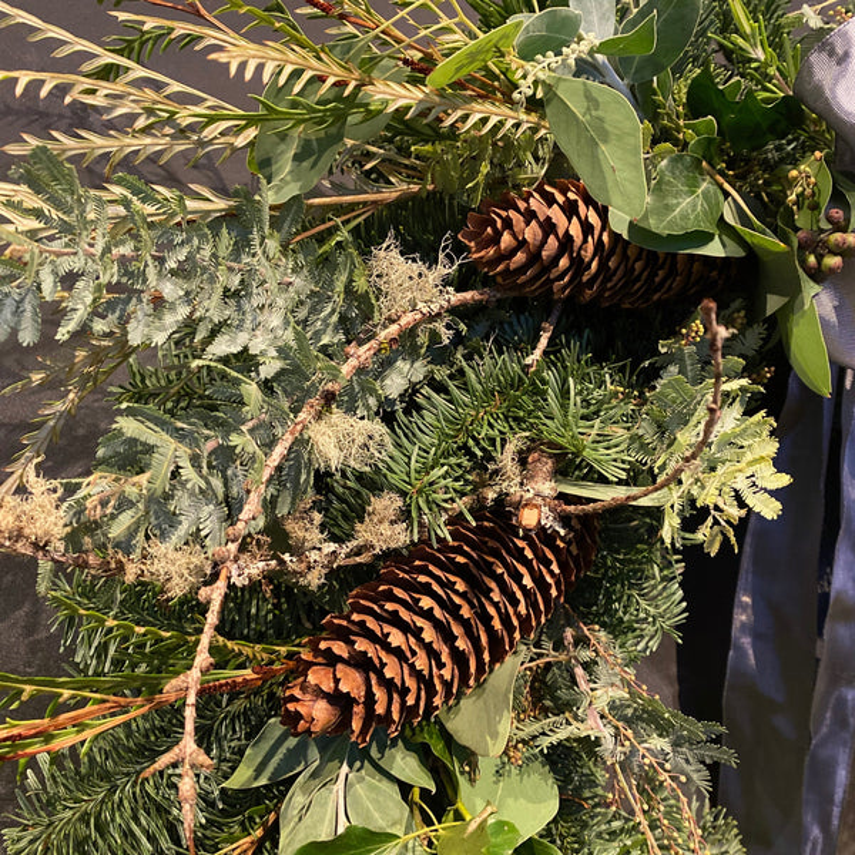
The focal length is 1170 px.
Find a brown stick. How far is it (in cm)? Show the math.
Location: (248, 516)
Edge pixels: (150, 773), (453, 294)
Span in pixels = sqrt((453 - 150)^2 + (773 - 294)^2) = 567 px
Actual span ≈ 18.5 cm
Depth = focal length * actual span / span in pixels = 1170 * 18.5 / 567 = 38.2 cm
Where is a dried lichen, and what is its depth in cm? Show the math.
Location: (405, 278)
Edge pixels: (368, 281), (451, 272)
Span in pixels = sqrt((451 - 368)^2 + (281 - 272)^2) = 83 px
Actual span ≈ 3.2 cm
Depth = focal length * actual span / span in pixels = 1170 * 3.2 / 83 = 45.1 cm
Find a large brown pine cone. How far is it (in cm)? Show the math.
Location: (433, 624)
Edge pixels: (285, 724), (593, 519)
Span in pixels = sqrt((593 - 285)^2 + (724 - 519)^2) = 370 px
Actual span ≈ 13.8 cm
Depth = focal length * actual span / span in pixels = 1170 * 13.8 / 370 = 43.6 cm
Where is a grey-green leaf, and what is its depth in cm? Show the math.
Location: (599, 140)
Edge pixels: (563, 77), (640, 215)
Span in pixels = sqrt((640 - 563)^2 + (215 - 77)^2) = 158 px
Actual span ≈ 5.5 cm
Depth = focal length * actual span / span in pixels = 1170 * 5.5 / 158 = 40.7 cm
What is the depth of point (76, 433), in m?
0.610
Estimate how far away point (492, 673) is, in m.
0.457
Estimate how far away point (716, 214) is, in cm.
44.3
